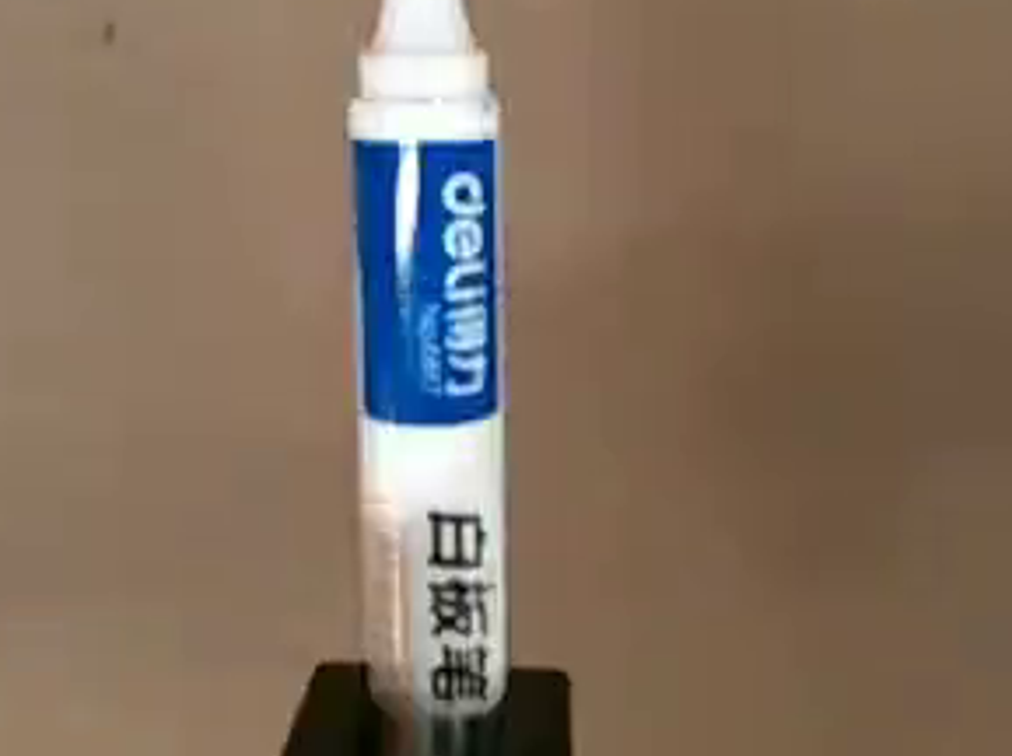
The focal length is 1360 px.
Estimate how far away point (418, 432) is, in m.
0.129
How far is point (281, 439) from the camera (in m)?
0.238
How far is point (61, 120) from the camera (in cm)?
21.9
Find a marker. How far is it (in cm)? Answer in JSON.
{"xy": [421, 120], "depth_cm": 12.3}
